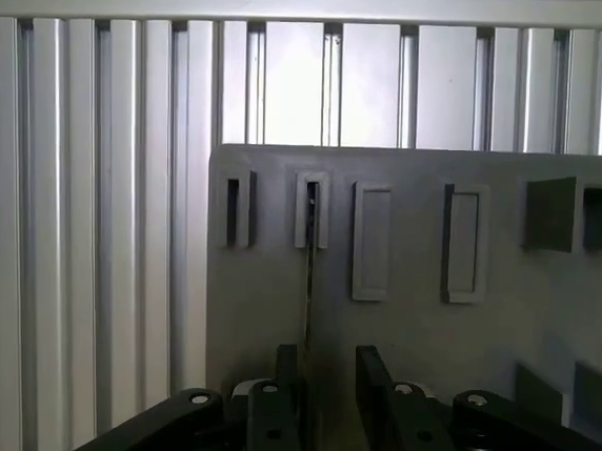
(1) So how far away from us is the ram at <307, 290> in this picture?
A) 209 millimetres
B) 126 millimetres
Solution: A) 209 millimetres
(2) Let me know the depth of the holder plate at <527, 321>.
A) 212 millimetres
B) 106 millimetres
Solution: A) 212 millimetres
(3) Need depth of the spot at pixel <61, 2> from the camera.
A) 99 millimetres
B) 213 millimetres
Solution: B) 213 millimetres
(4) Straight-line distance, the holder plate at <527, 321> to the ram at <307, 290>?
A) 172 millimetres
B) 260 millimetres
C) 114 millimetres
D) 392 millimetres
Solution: C) 114 millimetres
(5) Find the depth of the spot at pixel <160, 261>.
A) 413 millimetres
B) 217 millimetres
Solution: B) 217 millimetres
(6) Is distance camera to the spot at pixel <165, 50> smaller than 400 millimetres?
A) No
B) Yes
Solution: B) Yes
